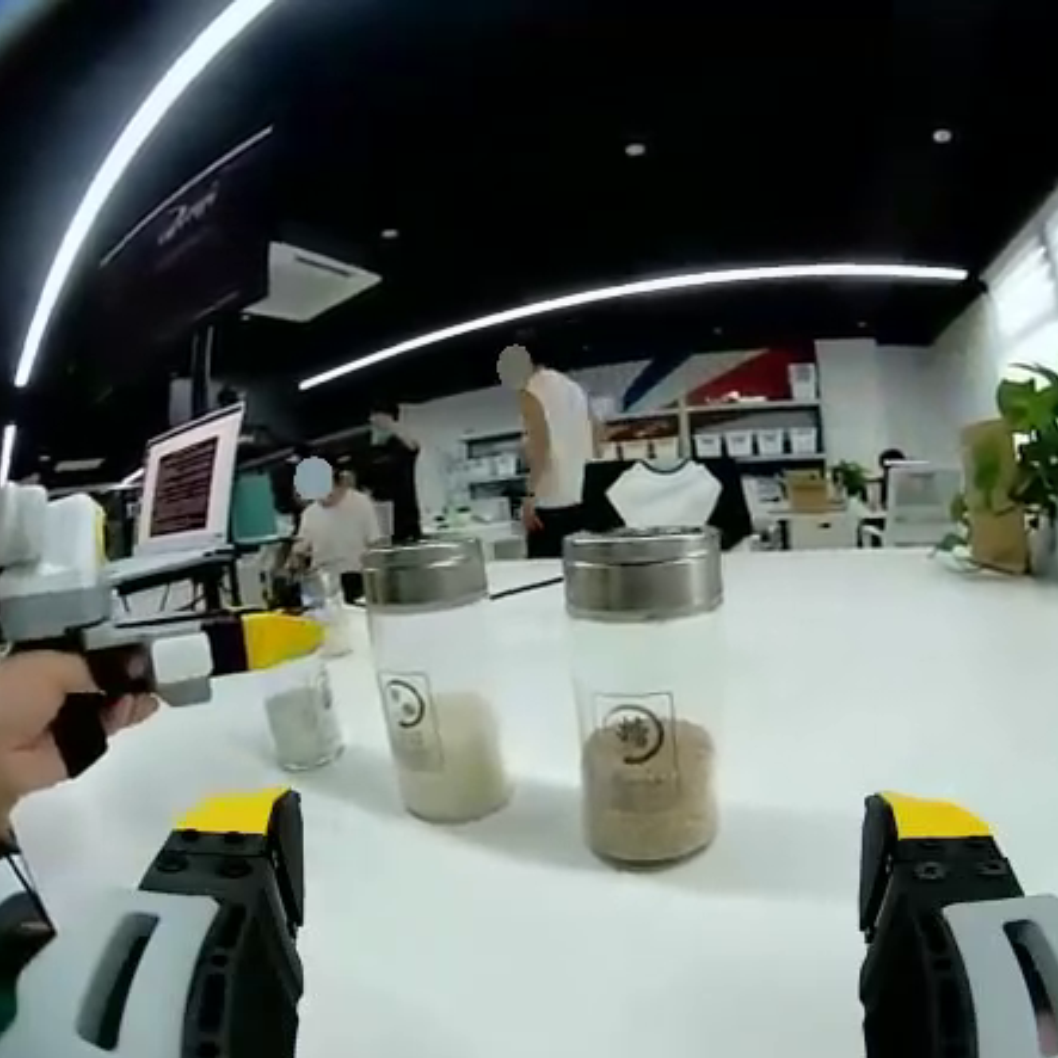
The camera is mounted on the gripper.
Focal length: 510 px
1. How about the jar at <643, 586>, does it exceed 36 mm across? Yes or no?
Yes
